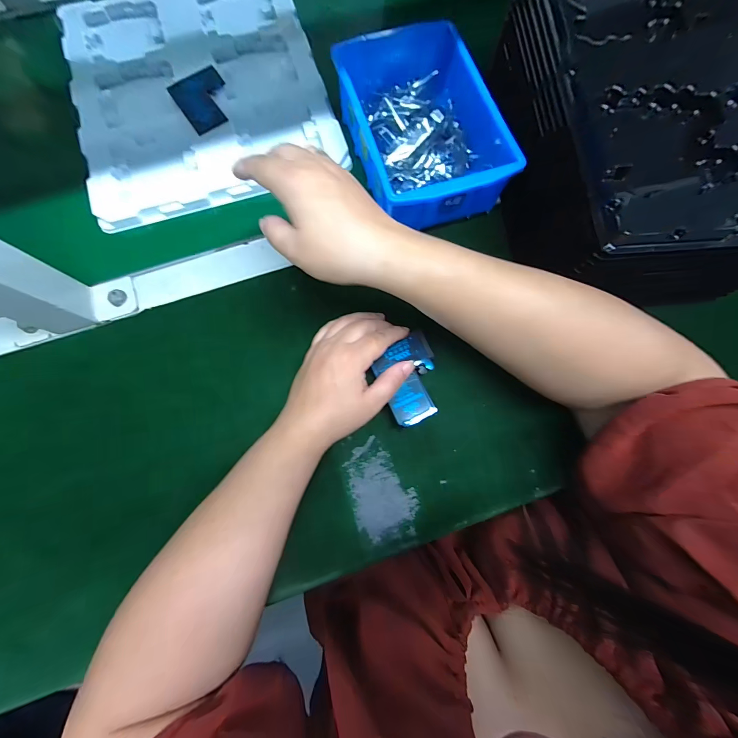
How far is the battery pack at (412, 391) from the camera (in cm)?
29.4
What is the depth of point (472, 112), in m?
0.294
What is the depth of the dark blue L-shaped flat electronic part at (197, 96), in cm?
35.5
